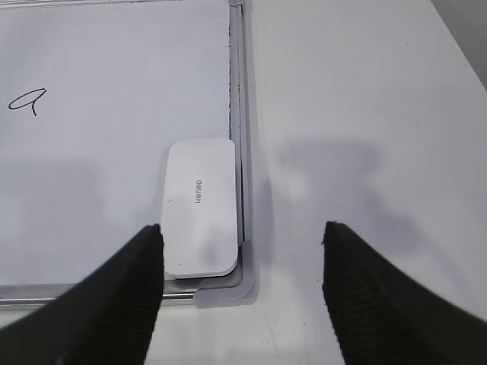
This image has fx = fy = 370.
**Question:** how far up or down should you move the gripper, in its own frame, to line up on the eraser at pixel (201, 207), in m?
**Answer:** Down by 0.082 m

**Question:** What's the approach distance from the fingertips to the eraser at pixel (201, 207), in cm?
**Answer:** Approx. 16.6 cm

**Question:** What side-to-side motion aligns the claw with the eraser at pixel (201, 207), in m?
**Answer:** Left by 0.030 m

